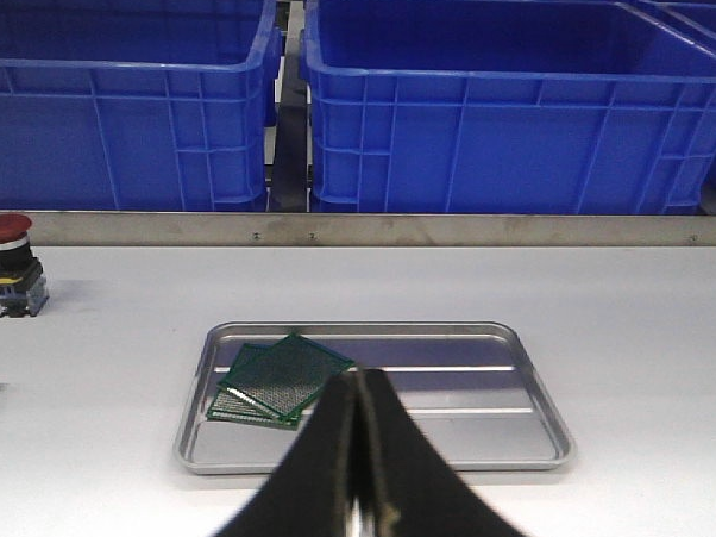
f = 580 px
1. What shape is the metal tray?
It is rectangular with rounded corners.
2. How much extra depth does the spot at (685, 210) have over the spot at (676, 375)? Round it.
0.18 meters
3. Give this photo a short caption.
Gripper above a metal tray near blue bins
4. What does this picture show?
A robot gripper reaches over a pale work surface with a shallow metal tray holding green flat pieces, with blue plastic bins behind it.
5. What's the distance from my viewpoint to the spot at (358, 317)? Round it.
0.47 meters
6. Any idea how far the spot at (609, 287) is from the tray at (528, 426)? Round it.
0.21 meters
